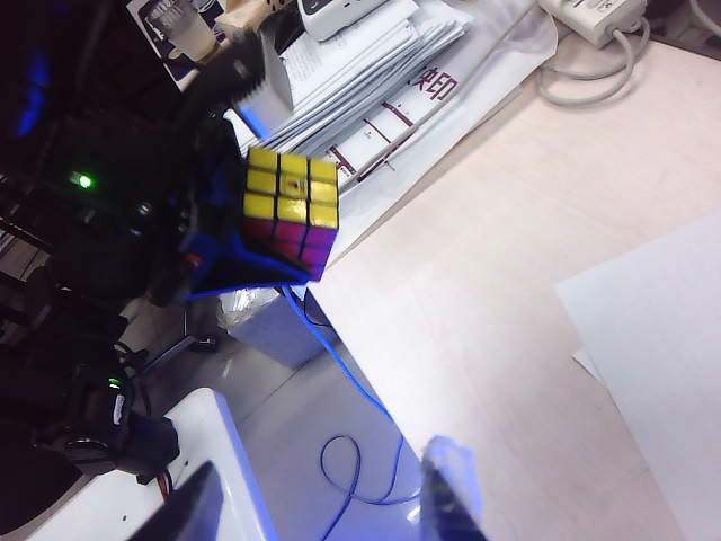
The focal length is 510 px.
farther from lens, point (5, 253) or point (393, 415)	Point (5, 253).
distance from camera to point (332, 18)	69 cm.
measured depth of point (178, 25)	108 cm.
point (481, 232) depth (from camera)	52 cm.
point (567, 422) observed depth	39 cm.
